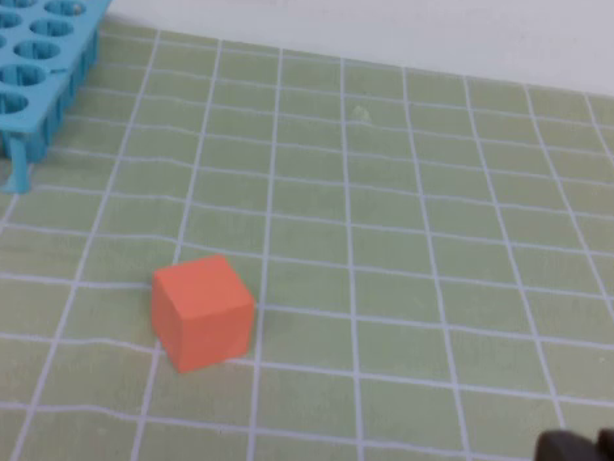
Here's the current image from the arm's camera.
Verify: pixel (151, 207) has smaller depth from the camera than pixel (431, 415). Reply YES or NO.

NO

Can you tell me whether pixel (102, 288) or the orange cube at (202, 312) is closer to the camera?

orange cube at (202, 312)

Camera distance of pixel (252, 409) in millimeters? Digits only.

349

